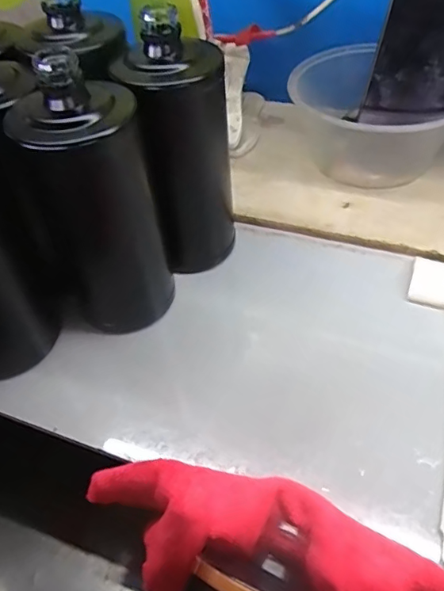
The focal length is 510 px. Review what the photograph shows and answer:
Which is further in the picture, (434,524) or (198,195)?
(198,195)

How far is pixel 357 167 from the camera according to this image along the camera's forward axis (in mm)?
510

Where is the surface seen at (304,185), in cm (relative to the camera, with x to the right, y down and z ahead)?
(8.1, -10.8, 49.6)

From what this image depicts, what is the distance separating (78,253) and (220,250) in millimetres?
124

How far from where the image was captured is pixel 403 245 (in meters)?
0.43

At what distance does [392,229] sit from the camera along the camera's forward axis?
450 millimetres

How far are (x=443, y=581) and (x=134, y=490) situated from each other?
182mm

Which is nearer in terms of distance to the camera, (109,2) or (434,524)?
(434,524)

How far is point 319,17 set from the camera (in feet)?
1.66

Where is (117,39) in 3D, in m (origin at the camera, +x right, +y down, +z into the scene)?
(-0.076, -0.187, 0.370)

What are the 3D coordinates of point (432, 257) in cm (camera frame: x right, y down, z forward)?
(17.6, -3.2, 42.3)

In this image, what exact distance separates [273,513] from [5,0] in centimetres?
44.2

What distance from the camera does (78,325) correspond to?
0.41 metres

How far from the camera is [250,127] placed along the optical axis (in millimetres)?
563

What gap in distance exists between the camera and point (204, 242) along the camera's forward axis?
1.403ft

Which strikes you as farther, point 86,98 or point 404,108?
point 404,108

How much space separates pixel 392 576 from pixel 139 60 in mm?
343

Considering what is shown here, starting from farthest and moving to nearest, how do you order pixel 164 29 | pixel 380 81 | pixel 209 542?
pixel 380 81 > pixel 164 29 > pixel 209 542

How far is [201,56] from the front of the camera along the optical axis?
0.34m

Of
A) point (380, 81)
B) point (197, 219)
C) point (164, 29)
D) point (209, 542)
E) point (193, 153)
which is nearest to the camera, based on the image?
point (209, 542)

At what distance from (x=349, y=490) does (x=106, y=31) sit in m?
0.36

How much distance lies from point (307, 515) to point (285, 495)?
16 millimetres

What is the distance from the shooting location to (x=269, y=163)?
52.7 cm
